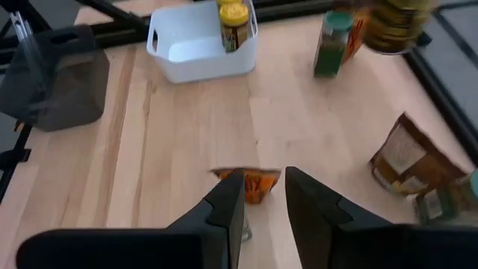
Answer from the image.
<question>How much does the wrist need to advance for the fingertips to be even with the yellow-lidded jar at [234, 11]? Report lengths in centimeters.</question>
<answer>Roughly 34.3 cm ahead of the tips.</answer>
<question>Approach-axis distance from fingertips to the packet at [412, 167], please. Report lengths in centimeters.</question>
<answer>About 15.3 cm, forward only.</answer>
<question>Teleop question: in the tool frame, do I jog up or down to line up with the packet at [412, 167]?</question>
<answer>Go down.</answer>
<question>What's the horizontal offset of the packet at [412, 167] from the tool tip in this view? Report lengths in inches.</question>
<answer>7.5 in right, roughly.</answer>
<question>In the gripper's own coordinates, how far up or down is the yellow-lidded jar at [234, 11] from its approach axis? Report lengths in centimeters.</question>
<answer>The gripper should go 10.6 cm up.</answer>
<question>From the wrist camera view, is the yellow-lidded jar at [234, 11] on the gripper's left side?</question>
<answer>yes</answer>
